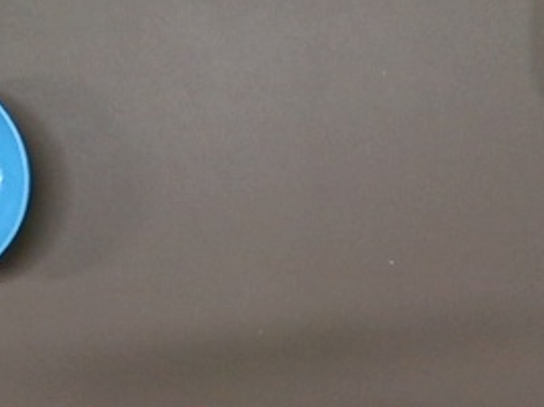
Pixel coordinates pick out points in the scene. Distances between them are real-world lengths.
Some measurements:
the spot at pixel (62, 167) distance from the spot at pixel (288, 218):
15.6 cm
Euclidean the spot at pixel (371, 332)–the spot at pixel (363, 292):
2.9 cm
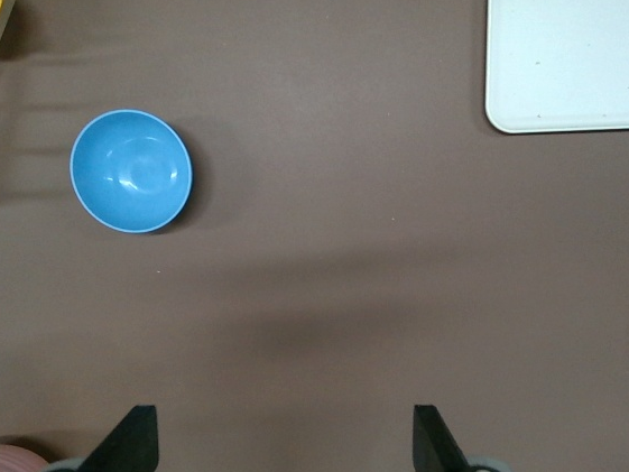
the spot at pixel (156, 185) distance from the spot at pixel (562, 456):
64.7 cm
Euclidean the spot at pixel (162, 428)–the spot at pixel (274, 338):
20.3 cm
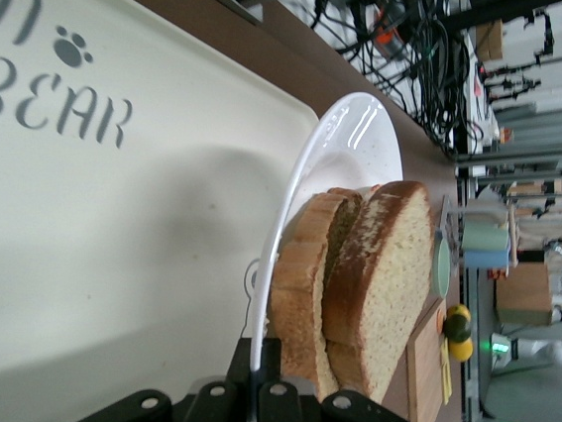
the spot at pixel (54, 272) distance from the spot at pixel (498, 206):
113.9 cm
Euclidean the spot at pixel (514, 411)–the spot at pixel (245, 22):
247.7 cm
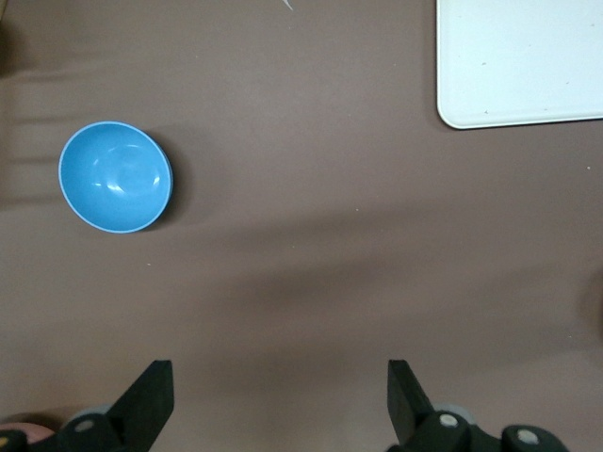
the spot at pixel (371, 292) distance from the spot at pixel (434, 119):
25.1 cm
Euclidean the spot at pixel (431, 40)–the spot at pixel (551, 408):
57.6 cm
